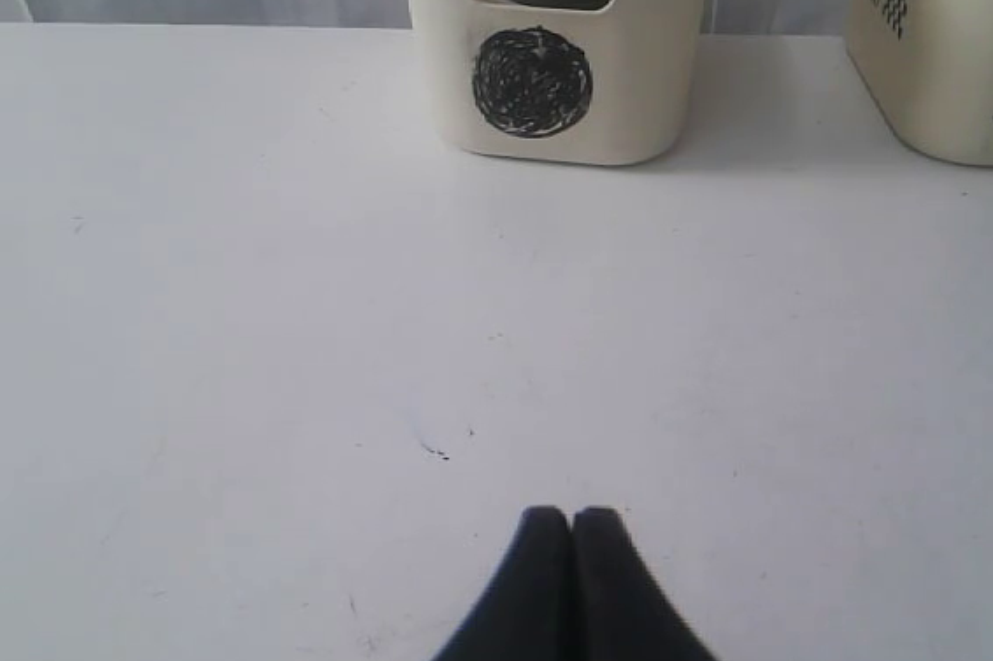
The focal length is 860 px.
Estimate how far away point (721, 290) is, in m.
0.417
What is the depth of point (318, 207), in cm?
47.0
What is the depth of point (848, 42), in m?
0.635
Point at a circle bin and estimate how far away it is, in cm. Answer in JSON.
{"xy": [555, 62], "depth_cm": 45.3}
